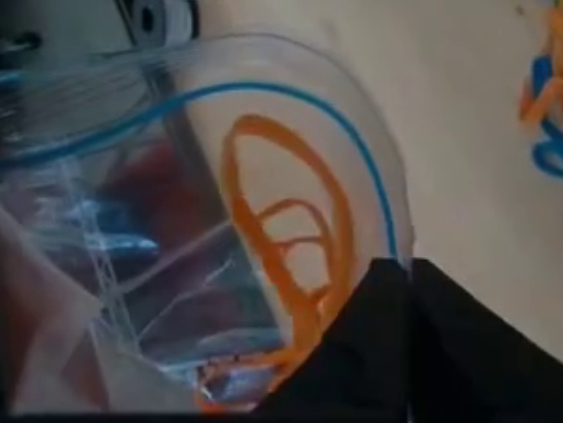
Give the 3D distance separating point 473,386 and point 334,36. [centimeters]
36.6 centimeters

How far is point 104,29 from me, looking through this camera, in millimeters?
2581 millimeters

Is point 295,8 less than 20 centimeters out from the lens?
No

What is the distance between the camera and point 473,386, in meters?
0.064 meters

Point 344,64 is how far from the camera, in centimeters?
39.9 centimeters

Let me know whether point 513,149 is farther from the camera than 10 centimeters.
Yes

